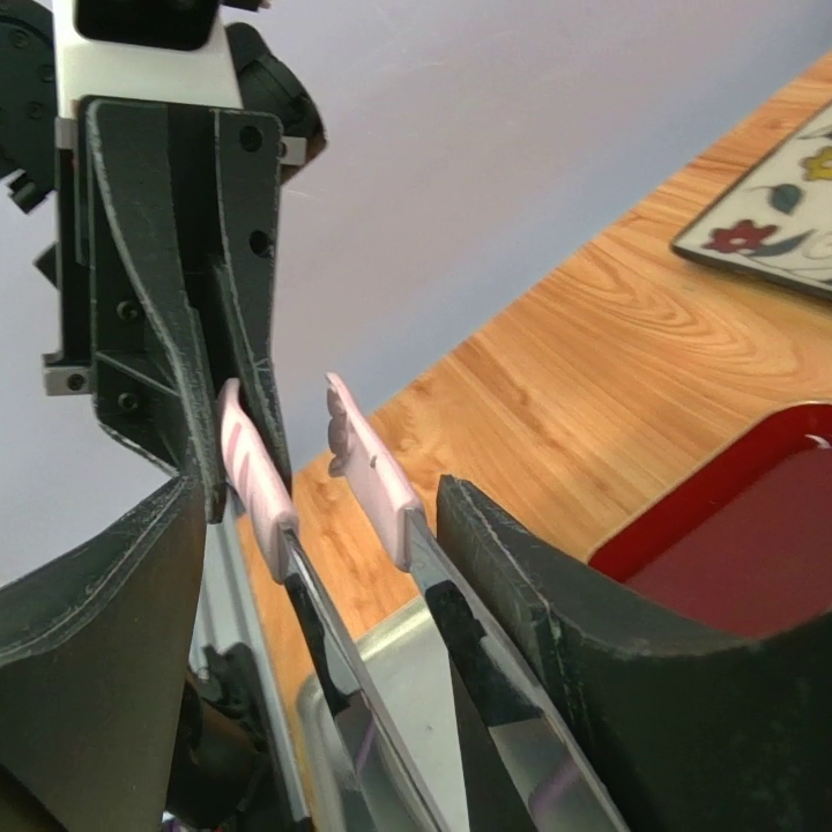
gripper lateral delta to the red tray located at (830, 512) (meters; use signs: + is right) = 0.251
